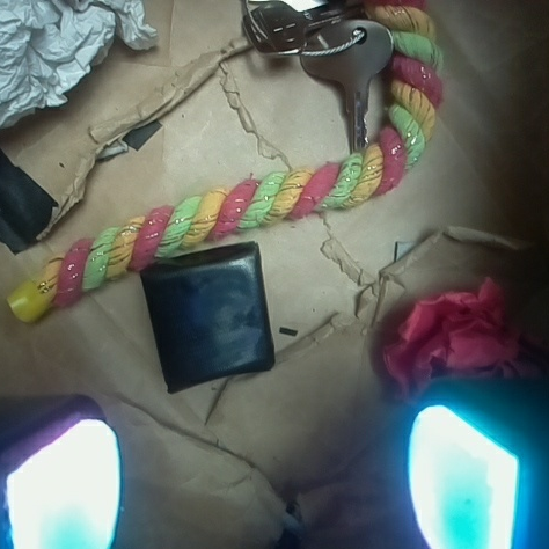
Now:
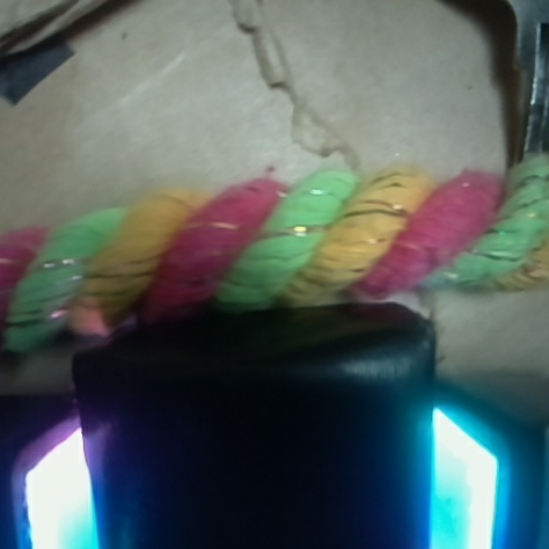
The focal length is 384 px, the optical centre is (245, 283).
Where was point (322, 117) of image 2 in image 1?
[269, 143]
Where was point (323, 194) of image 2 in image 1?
[273, 183]
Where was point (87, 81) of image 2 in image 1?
[169, 137]
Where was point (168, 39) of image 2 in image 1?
[201, 115]
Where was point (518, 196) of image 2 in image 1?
[342, 172]
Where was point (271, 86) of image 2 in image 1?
[247, 131]
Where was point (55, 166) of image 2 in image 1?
[160, 175]
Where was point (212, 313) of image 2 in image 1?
[235, 228]
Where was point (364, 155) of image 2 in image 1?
[288, 157]
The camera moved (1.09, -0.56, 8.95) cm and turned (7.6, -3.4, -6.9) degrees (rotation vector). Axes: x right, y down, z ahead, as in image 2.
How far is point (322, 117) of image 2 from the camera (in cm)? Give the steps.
Same point in image 1: (269, 143)
Lens distortion: small
With the camera's turn undone = (269, 143) rotated by (-7.6, 3.4, 6.9) degrees = (304, 203)
Shift in y = 203 - 117 = 86 px
Pixels from centre = 203 - 283 = -80 px
Depth = (focal length * move down - pixels from centre * move ahead) / shift = (384 * (-0.56) - (-80) * 8.95) / 86 = (-215.04 - (-716)) / 86 = 500.96 / 86 = 5.8 cm
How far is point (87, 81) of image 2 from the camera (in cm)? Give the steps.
Same point in image 1: (169, 137)
Lens distortion: too large to triangulate
Estimated depth: about 5.9 cm
